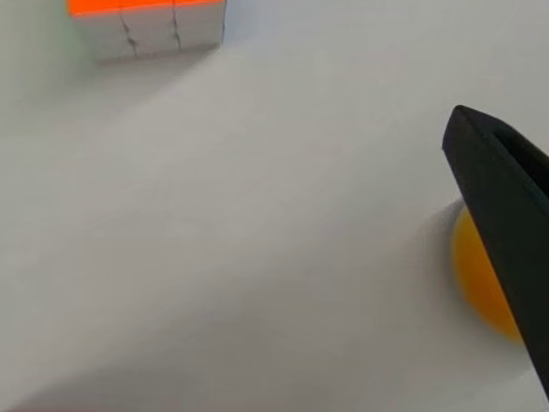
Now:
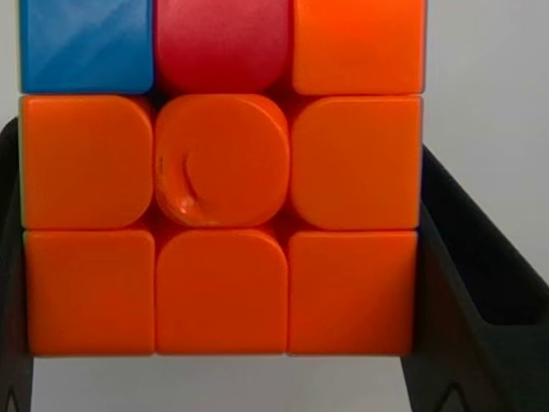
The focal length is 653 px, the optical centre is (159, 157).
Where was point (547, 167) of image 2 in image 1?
[175, 114]
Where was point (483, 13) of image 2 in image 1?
hidden
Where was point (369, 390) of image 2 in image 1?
[77, 340]
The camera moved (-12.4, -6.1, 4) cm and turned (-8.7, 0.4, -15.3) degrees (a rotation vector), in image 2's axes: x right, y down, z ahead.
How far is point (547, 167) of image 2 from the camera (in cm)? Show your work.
In image 1: (175, 114)
Lens distortion: small
Corrected for the turn = (175, 114) rotated by (8.7, -0.4, 15.3) degrees = (195, 19)
Shift in x = 195 - 547 = -352 px
Pixels from centre = 195 - 159 = 36 px
Depth = (focal length * move right - pixels from centre * move ahead) / shift = (653 * (-12.4) - 36 * 4) / (-352) = (-8097.2 - 144) / (-352) = -8241.2 / (-352) = 23.4 cm
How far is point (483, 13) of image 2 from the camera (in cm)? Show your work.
In image 1: hidden, so can't triangulate
Depth by eye ~ 23.3 cm
